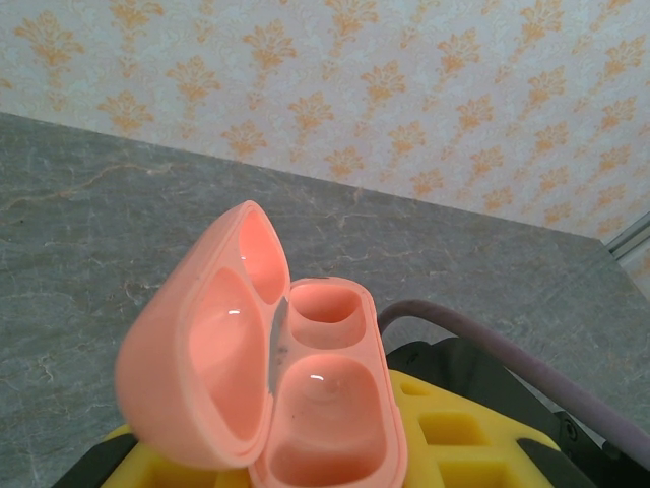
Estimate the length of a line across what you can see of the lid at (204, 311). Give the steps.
Actual size ≈ 4.1 cm
Edge pixels: (182, 463), (218, 219)
Size in the image = √((218 - 182)² + (463 - 219)²) = 247 px
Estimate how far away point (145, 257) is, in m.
0.393
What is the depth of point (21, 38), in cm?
39.9
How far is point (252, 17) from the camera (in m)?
0.414
